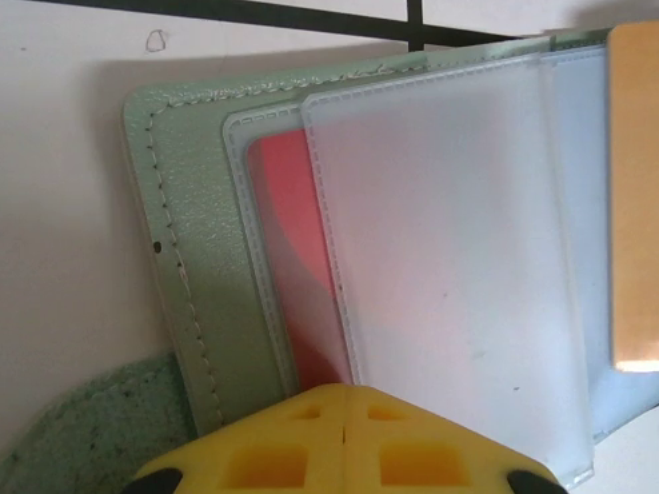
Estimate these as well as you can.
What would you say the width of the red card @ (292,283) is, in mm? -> Approx. 10 mm
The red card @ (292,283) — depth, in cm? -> Approx. 8.7 cm
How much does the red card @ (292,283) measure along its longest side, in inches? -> Approx. 1.7 in
